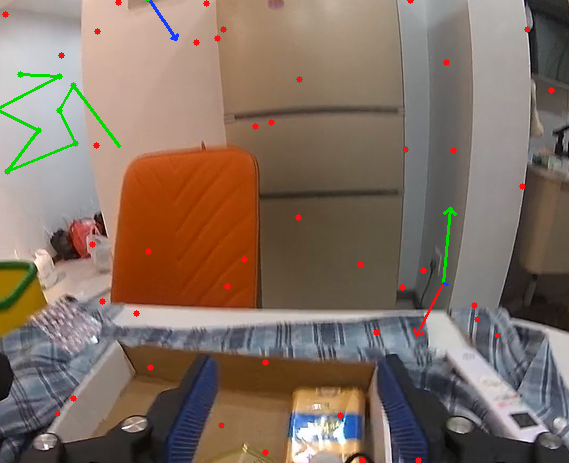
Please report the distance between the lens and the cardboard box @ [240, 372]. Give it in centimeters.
25.6cm

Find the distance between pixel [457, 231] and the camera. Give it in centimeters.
107.0cm

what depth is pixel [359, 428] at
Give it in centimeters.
19.6cm

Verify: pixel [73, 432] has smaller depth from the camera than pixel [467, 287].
yes

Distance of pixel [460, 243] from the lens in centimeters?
104.7cm

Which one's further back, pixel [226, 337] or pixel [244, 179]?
pixel [244, 179]

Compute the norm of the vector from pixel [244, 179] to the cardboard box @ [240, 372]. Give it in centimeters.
33.2cm

